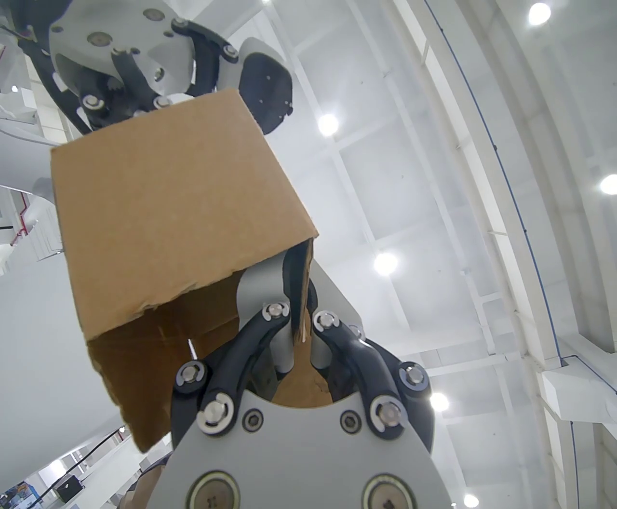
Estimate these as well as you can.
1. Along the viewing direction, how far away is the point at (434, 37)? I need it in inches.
139.1 in.
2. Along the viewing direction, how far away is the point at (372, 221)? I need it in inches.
188.3 in.
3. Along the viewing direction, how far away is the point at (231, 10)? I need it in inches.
165.2 in.
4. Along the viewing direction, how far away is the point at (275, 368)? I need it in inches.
3.8 in.
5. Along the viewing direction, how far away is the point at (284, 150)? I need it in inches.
194.5 in.
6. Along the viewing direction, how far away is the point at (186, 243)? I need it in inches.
3.5 in.
